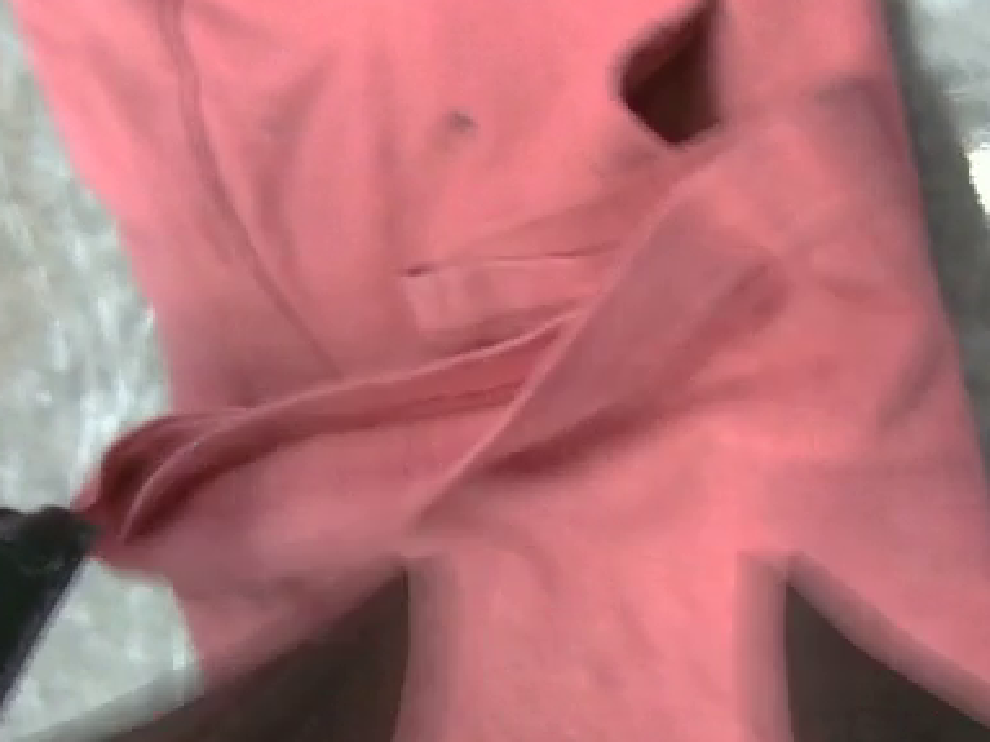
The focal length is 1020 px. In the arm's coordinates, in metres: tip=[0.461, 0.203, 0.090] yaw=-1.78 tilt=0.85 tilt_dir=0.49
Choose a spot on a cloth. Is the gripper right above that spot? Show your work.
Cloth: pixel (495, 159)
Where the gripper would land: (802, 483)
Offset right in the image ≈ -0.080 m
Offset up in the image ≈ 0.063 m
Image right, in the arm's axes = (cos(yaw), sin(yaw)) = (cos(-1.78), sin(-1.78)) = (-0.208, -0.978)
Image up, in the arm's axes = (-sin(yaw), cos(yaw)) = (0.978, -0.208)
Move = offset right × image right + offset up × image up = -0.080 × (-0.208, -0.978) + 0.063 × (0.978, -0.208) = (0.078, 0.065) m
Target = tip + move = (0.461, 0.203) + (0.078, 0.065) = (0.539, 0.268) m
Distance to move = √(0.078² + 0.065²) = 0.102 m
Lined up (within 0.02 m)? 0.102 ≥ 0.02, so no
